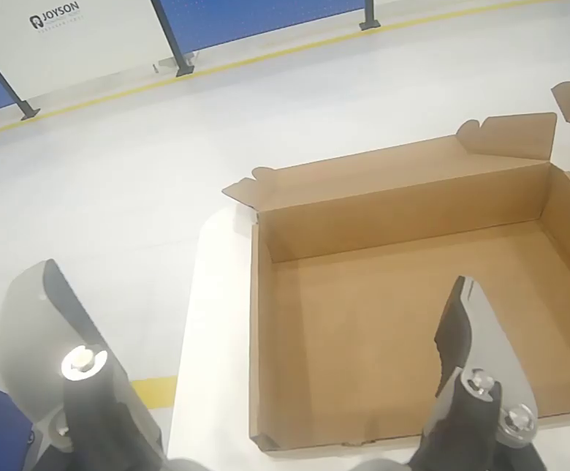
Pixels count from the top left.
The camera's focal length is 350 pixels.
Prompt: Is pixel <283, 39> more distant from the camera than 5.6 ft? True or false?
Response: True

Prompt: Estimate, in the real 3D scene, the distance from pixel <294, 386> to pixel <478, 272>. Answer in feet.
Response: roughly 0.7 ft

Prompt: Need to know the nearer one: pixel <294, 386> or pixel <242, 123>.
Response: The closer one is pixel <294, 386>.

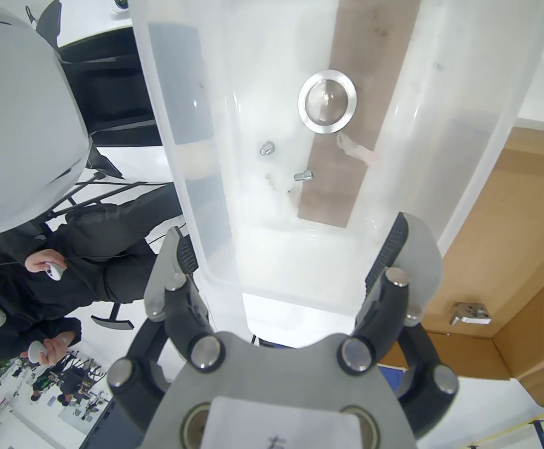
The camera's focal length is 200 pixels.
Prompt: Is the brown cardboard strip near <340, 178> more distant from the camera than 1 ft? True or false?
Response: False

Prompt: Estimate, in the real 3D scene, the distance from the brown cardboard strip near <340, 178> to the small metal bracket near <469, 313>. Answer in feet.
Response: roughly 0.9 ft

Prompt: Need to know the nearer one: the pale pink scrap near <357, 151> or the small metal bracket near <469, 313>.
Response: The closer one is the pale pink scrap.

